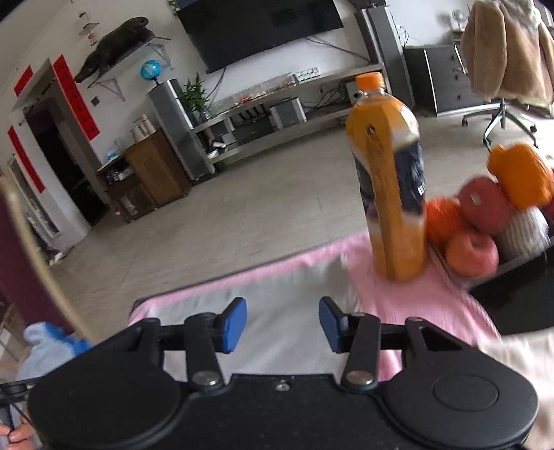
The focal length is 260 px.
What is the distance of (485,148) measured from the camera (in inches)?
44.70

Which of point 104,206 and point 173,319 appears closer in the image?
point 173,319

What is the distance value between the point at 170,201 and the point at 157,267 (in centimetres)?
95.1

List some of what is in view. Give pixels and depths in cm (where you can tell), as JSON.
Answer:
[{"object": "dark tray", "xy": [525, 258]}, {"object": "orange juice bottle", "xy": [388, 180], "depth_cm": 26.1}]

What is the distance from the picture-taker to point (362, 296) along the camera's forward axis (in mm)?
371

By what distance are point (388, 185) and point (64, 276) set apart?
329.8cm

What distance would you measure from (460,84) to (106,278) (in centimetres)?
315.0

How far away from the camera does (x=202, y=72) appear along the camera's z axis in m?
1.90

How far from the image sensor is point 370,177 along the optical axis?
0.27 metres

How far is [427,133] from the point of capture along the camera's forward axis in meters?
1.52

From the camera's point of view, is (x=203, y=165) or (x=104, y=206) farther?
(x=104, y=206)

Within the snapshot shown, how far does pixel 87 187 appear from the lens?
3.17 metres

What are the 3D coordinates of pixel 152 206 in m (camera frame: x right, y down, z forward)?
(-1.176, -0.186, 2.258)

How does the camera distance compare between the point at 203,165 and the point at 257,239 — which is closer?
the point at 257,239

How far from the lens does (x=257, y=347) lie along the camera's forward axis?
368 mm

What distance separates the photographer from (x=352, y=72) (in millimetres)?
1710

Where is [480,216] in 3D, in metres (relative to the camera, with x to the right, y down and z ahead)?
(0.278, -0.015, 0.278)

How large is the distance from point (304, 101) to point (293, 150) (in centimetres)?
46.5
